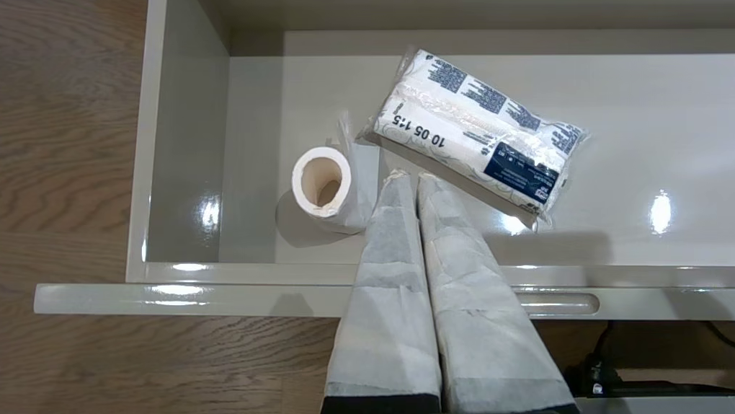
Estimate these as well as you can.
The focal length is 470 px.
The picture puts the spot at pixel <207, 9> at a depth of 0.463 meters.
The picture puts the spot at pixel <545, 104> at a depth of 0.516 meters.
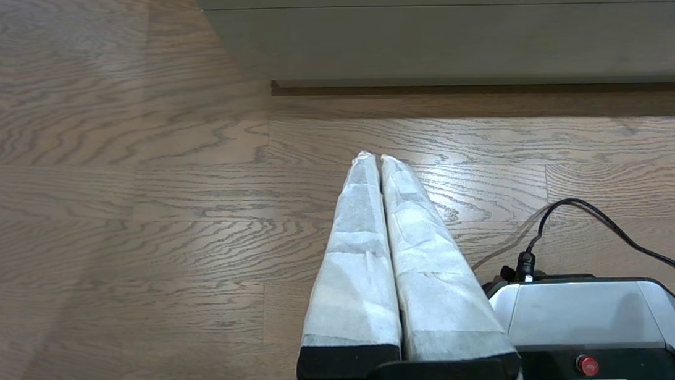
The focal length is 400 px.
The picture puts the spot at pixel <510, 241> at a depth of 0.871 meters.
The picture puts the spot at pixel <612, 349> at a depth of 0.599 meters.
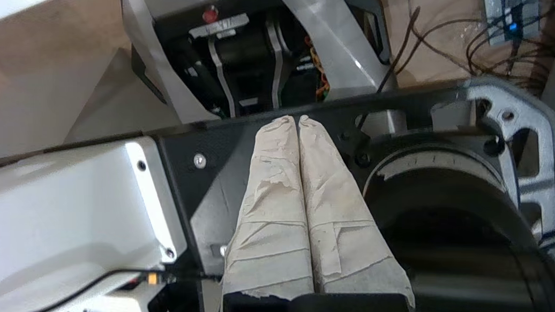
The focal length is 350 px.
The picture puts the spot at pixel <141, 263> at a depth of 0.332 meters.
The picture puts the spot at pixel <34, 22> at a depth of 1.032 meters.
